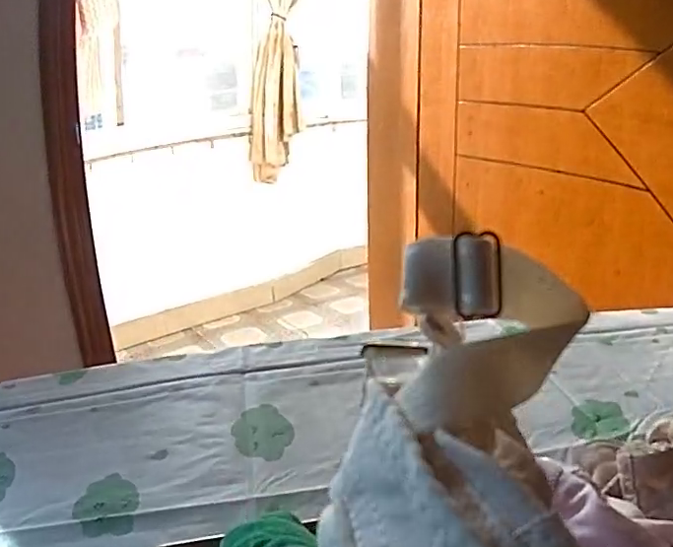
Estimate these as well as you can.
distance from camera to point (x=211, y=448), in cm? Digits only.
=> 39.0
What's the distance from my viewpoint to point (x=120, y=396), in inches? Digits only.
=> 18.5
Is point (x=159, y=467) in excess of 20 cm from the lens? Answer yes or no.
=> Yes
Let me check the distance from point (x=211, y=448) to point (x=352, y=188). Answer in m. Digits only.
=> 2.889
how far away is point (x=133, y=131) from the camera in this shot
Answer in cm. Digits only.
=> 256.5
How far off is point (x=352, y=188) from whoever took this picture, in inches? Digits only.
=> 126.7
